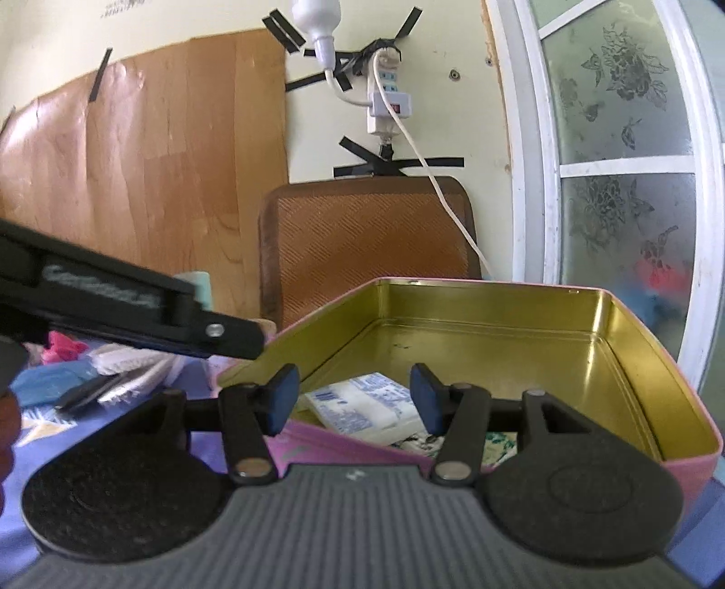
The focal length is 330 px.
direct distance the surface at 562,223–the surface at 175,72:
29.6 inches.
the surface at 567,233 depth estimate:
19.8 inches.
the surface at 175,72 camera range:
18.0 inches.
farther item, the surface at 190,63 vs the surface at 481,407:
The surface at 190,63.
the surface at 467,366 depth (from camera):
12.8 inches.
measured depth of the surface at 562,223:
20.1 inches.
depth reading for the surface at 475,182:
22.4 inches.
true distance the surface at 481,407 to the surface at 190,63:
26.2 inches.
